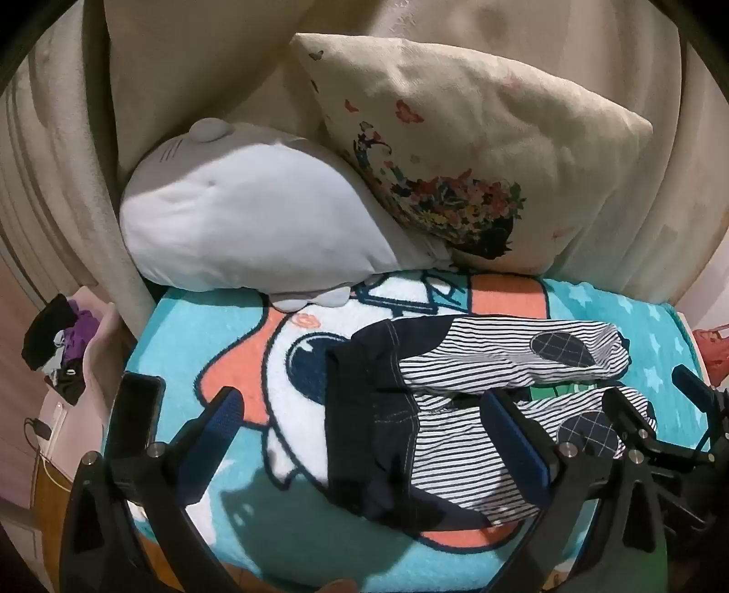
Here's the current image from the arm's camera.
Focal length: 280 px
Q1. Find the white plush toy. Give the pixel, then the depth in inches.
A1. (255,223), 10.5 inches

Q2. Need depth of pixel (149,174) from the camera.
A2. ~9.9 inches

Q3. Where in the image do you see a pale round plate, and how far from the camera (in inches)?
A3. pale round plate not visible

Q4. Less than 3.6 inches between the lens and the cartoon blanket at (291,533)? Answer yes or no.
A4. no

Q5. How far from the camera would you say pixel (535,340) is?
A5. ~12.6 inches

